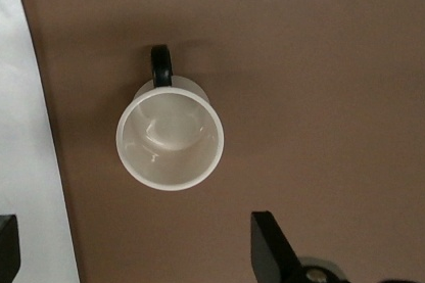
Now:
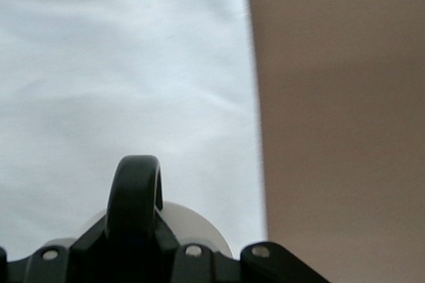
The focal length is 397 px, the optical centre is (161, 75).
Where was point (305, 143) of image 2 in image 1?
[76, 97]
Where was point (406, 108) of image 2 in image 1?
[135, 73]
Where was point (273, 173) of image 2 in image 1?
[59, 118]
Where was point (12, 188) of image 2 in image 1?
out of view
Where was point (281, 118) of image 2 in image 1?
[58, 80]
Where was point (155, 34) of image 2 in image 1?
out of view
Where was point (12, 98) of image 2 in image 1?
out of view
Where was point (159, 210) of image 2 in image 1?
on the gripper
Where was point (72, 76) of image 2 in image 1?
out of view
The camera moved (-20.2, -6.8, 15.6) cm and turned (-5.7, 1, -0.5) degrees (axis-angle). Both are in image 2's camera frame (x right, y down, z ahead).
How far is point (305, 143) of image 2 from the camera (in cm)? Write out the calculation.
Same point in image 1: (76, 97)
Lens distortion: small
With the camera's turn undone = (76, 97) rotated by (5.7, -1, 0.5) degrees = (69, 57)
Parallax in x = 69 - 305 = -236 px
Pixels from centre = 69 - 161 = -92 px
Depth = (focal length * move right - pixels from centre * move ahead) / parallax = (397 * (-20.2) - (-92) * 15.6) / (-236) = (-8019.4 - (-1435.2)) / (-236) = -6584.2 / (-236) = 27.9 cm
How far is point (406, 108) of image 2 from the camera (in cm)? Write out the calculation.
Same point in image 1: (135, 73)
Lens distortion: small
With the camera's turn undone = (135, 73) rotated by (5.7, -1, 0.5) degrees = (128, 33)
Parallax in x = 128 - 406 = -278 px
Pixels from centre = 128 - 161 = -33 px
Depth = (focal length * move right - pixels from centre * move ahead) / parallax = (397 * (-20.2) - (-33) * 15.6) / (-278) = (-8019.4 - (-514.8)) / (-278) = -7504.6 / (-278) = 27.0 cm
